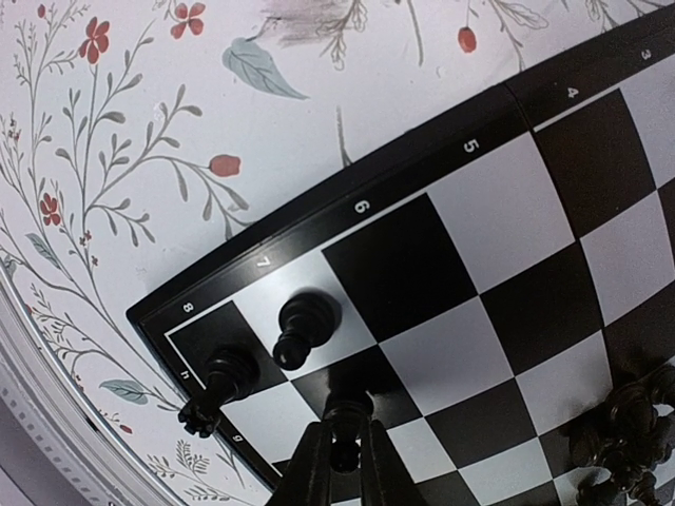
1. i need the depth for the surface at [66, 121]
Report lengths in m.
approximately 0.113 meters
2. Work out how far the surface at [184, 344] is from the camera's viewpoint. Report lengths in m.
approximately 0.111 meters
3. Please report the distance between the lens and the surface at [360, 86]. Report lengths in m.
approximately 0.097 meters
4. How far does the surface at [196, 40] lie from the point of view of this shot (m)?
approximately 0.099 meters
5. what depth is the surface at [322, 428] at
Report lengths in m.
approximately 0.083 meters
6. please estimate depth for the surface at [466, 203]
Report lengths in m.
approximately 0.086 meters
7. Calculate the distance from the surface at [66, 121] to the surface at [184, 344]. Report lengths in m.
approximately 0.105 meters
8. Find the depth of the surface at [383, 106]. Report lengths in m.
approximately 0.098 meters
